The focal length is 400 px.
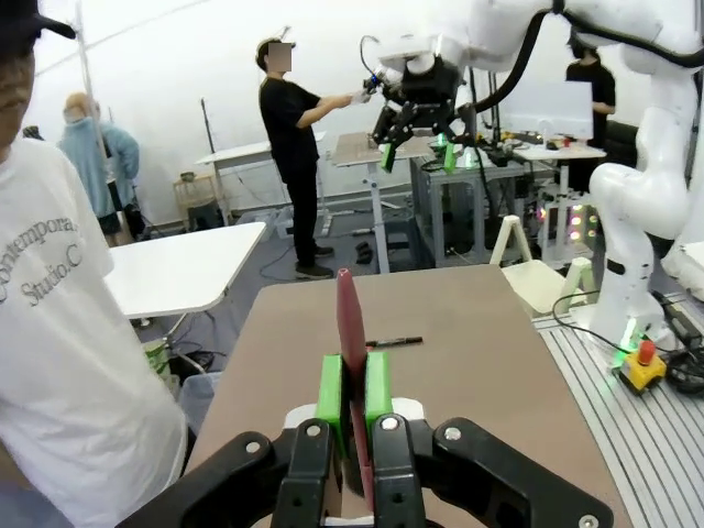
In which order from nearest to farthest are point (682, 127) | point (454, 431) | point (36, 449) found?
point (454, 431), point (36, 449), point (682, 127)

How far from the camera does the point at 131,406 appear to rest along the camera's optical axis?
0.553 m

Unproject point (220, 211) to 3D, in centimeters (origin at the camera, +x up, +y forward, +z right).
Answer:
(66.7, 405.7, -142.1)

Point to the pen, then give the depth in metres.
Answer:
(350, 323), 0.138 metres

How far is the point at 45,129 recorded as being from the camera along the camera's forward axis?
3.967 meters

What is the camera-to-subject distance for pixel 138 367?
607 mm

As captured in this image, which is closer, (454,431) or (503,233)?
(454,431)

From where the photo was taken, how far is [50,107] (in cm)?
384.5

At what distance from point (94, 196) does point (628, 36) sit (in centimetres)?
274.8

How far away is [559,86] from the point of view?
2103 mm

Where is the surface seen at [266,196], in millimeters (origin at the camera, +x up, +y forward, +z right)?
(869, 4319, -972)

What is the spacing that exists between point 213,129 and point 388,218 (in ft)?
7.730

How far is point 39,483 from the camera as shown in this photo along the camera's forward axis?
1.334 feet

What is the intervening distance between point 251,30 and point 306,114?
213.8 cm

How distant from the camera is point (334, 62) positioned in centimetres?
372.1

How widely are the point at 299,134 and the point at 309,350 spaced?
6.577 ft

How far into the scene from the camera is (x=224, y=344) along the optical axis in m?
2.343

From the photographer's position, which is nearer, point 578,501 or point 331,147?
point 578,501
